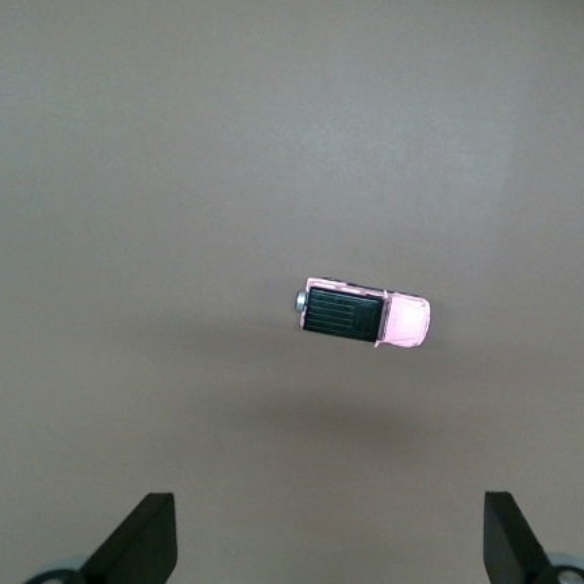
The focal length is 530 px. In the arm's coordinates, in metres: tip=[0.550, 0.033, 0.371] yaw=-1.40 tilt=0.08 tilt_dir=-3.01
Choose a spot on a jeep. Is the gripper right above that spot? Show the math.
Jeep: pixel (367, 317)
Going straight down, the gripper lands at: (353, 311)
Offset right in the picture ≈ 0.012 m
Offset up in the picture ≈ -0.005 m
Picture right, in the arm's axes = (cos(yaw), sin(yaw)) = (cos(-1.40), sin(-1.40)) = (0.170, -0.985)
Picture up, in the arm's axes = (-sin(yaw), cos(yaw)) = (0.985, 0.170)
Move = offset right × picture right + offset up × picture up = 0.012 × (0.170, -0.985) + (-0.005) × (0.985, 0.170) = (-0.003, -0.013) m
Goal = tip + move = (0.550, 0.033) + (-0.003, -0.013) = (0.547, 0.020) m
Length of the move = √((-0.003)² + (-0.013)²) = 0.013 m
Lined up (within 0.02 m)? 0.013 < 0.02, so yes
